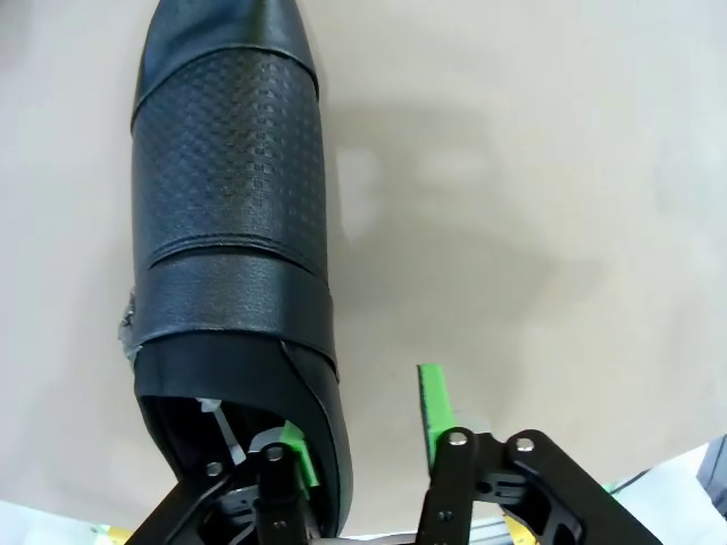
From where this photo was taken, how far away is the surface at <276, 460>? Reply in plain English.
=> The depth of the surface at <276, 460> is 0.098 m.
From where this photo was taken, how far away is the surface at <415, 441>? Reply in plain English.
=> The depth of the surface at <415, 441> is 0.227 m.
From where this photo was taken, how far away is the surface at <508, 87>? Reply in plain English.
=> The depth of the surface at <508, 87> is 0.174 m.
